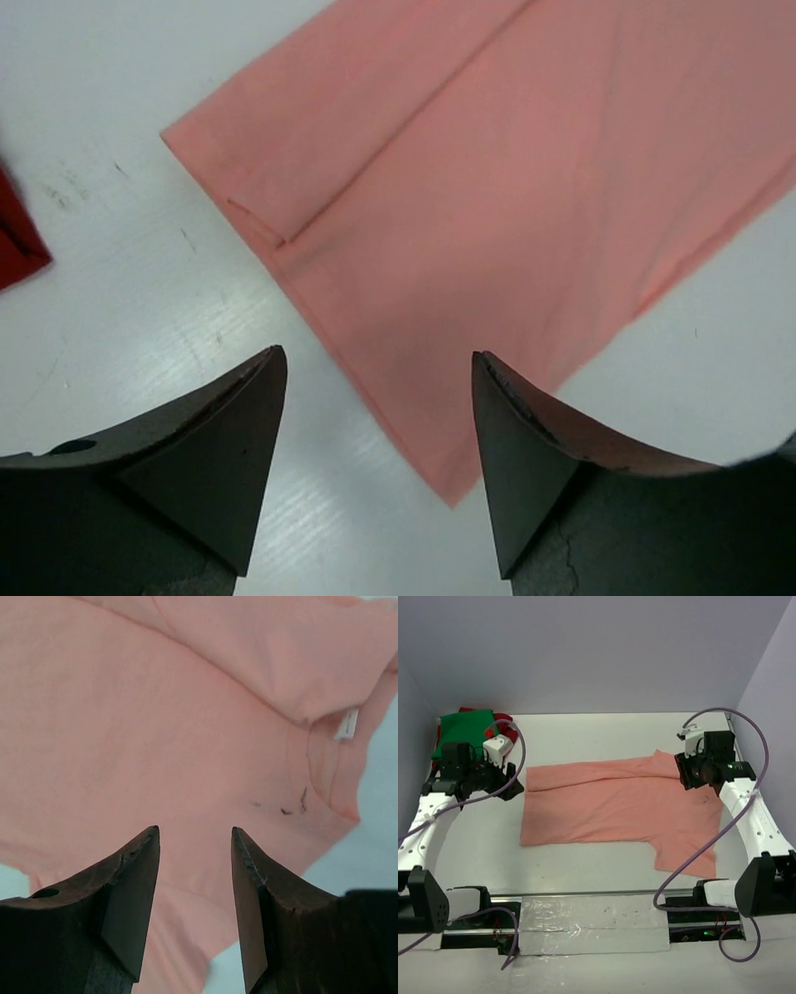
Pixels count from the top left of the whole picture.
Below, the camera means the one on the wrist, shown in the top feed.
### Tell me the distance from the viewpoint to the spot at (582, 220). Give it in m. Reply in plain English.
The spot at (582, 220) is at a depth of 0.34 m.

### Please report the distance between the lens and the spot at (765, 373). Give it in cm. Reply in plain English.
From where the picture was taken, the spot at (765, 373) is about 36 cm away.

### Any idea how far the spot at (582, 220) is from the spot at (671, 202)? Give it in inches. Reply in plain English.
A string stretched from the spot at (582, 220) to the spot at (671, 202) would measure 3 in.

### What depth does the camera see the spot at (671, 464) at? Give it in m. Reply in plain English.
The spot at (671, 464) has a depth from the camera of 0.07 m.

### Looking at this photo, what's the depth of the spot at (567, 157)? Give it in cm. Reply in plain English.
The spot at (567, 157) has a depth from the camera of 34 cm.

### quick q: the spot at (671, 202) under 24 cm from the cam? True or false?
false

